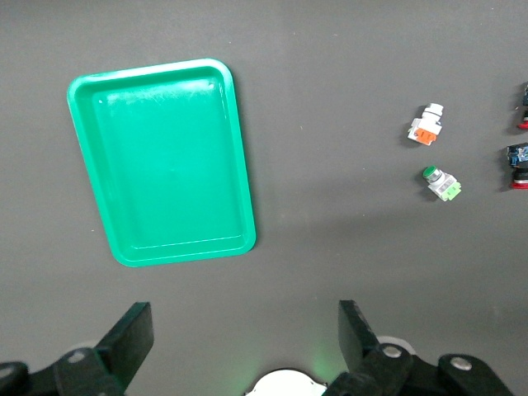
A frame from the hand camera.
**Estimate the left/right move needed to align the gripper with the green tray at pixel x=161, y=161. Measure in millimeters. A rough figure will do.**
left by 173 millimeters

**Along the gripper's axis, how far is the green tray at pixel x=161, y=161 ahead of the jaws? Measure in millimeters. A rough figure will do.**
400 millimeters

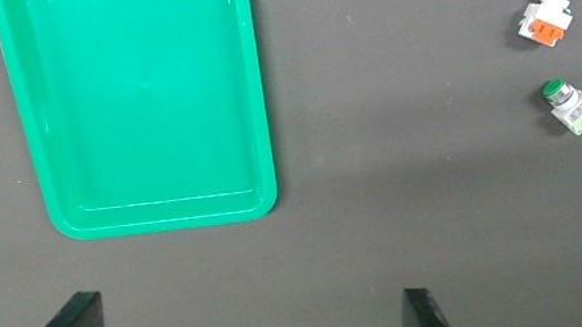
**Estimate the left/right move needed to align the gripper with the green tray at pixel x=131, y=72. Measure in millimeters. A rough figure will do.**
left by 162 millimeters

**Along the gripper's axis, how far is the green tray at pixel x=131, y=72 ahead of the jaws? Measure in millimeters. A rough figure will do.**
409 millimeters

